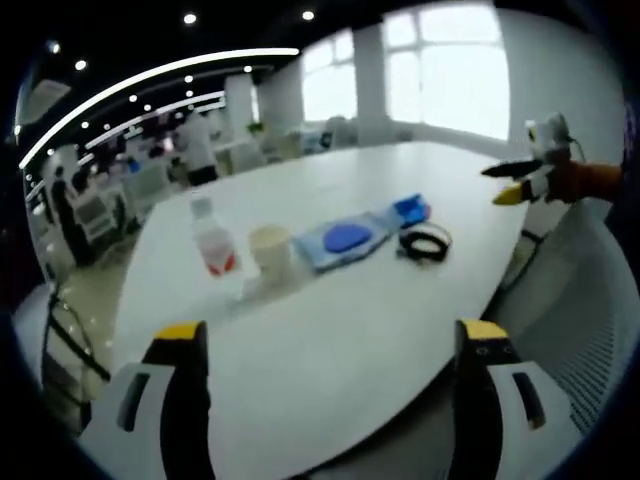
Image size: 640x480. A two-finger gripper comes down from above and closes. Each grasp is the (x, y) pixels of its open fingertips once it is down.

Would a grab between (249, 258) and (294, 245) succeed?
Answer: Yes

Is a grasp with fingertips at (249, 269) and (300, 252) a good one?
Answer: No

